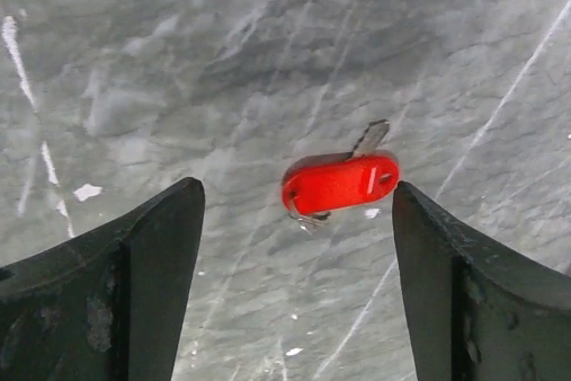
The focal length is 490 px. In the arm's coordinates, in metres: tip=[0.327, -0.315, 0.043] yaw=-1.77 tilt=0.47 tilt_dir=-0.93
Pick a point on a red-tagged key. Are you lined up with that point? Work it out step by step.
Red-tagged key: pixel (351, 183)
Where the gripper would land: (272, 137)
Gap right in the image ≈ 0.029 m
Gap up in the image ≈ -0.023 m
Image right, in the arm's axes = (cos(yaw), sin(yaw)) = (cos(-1.77), sin(-1.77)) = (-0.198, -0.980)
Image up, in the arm's axes = (-sin(yaw), cos(yaw)) = (0.980, -0.198)
Move = gap right × image right + gap up × image up = 0.029 × (-0.198, -0.980) + (-0.023) × (0.980, -0.198) = (-0.028, -0.024) m
Target = tip + move = (0.327, -0.315) + (-0.028, -0.024) = (0.299, -0.339) m
Length of the move = √((-0.028)² + (-0.024)²) = 0.037 m
Lined up (within 0.02 m)? 0.037 ≥ 0.02, so no
